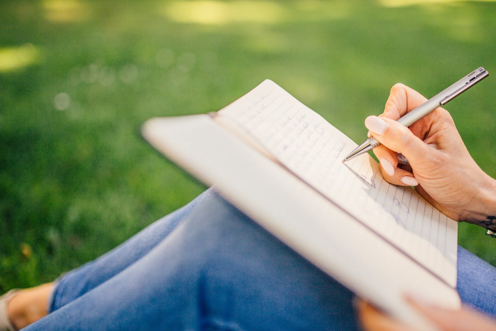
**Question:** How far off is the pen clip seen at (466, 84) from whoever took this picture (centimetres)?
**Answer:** ~33.9 cm

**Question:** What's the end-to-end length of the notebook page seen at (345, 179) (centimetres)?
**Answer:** ~18.9 cm

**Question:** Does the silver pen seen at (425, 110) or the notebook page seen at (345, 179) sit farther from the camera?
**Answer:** the silver pen

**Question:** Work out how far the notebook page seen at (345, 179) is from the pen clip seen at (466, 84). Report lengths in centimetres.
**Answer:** ~13.8 cm

